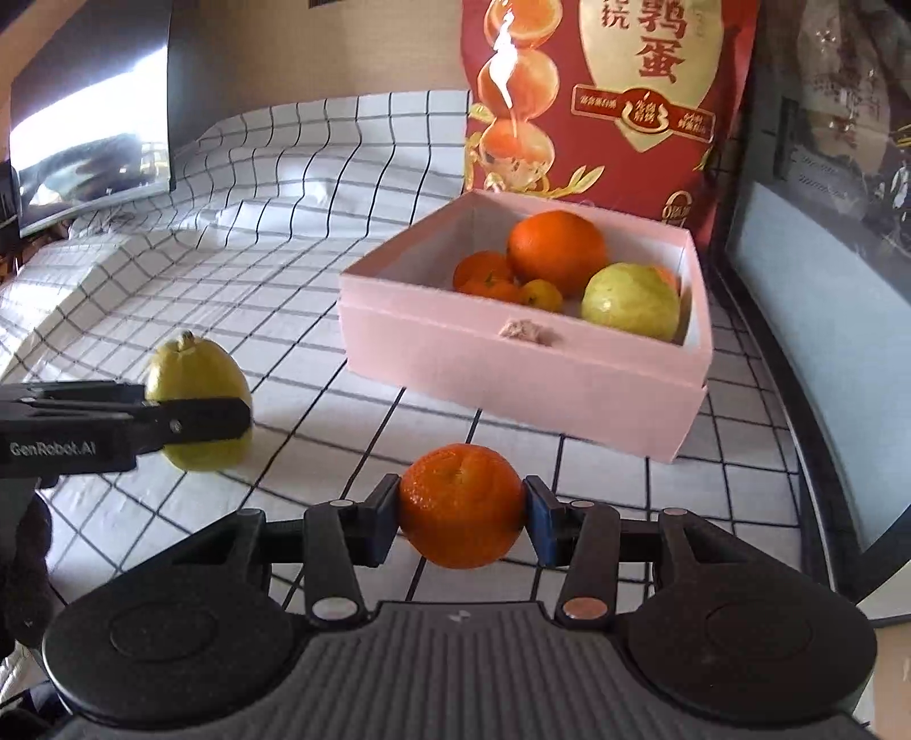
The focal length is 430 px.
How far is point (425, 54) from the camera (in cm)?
37.5
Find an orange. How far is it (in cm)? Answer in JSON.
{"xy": [460, 497], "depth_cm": 11.5}
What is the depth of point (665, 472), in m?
0.198
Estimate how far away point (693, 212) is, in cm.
29.8
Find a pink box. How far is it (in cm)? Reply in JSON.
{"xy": [624, 391], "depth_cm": 18.7}
